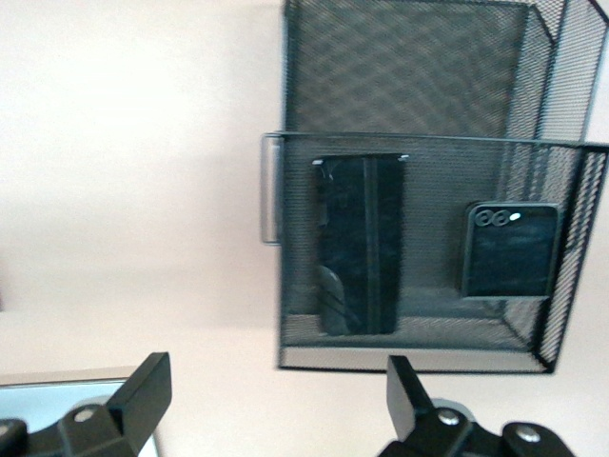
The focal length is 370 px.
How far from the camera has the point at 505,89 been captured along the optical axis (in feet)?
1.311

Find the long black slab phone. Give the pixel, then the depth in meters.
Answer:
(357,243), 0.303 meters

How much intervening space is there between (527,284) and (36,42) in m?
0.541

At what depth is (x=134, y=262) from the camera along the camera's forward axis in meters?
0.454

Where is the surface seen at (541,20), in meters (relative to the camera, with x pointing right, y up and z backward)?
(0.233, 0.208, -0.361)

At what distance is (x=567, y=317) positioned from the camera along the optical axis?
12.33 inches

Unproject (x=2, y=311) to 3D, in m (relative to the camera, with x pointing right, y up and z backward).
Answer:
(-0.394, -0.106, -0.472)

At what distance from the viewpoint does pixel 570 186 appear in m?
0.303

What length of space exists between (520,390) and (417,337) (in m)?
0.273

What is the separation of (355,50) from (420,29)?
70 mm

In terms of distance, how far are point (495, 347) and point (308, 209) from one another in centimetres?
22.5

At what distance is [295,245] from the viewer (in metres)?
0.308

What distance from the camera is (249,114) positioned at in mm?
407

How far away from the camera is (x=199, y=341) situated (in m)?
0.485

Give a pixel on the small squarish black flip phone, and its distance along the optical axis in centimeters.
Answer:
(509, 249), 30.8 centimeters

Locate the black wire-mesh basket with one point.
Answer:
[419,162]

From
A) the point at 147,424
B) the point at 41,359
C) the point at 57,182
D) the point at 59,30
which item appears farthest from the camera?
the point at 41,359

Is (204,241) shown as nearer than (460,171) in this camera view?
No

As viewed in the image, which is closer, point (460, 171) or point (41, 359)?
point (460, 171)

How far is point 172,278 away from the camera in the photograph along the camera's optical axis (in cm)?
46.0
